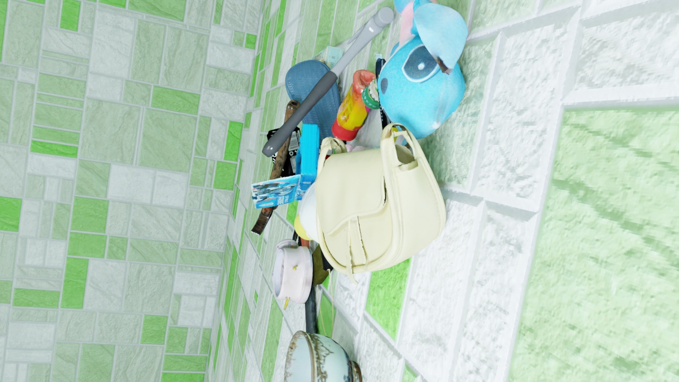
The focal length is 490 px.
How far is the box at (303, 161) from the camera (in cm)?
91.1
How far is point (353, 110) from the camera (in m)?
0.833
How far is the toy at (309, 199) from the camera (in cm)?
82.3
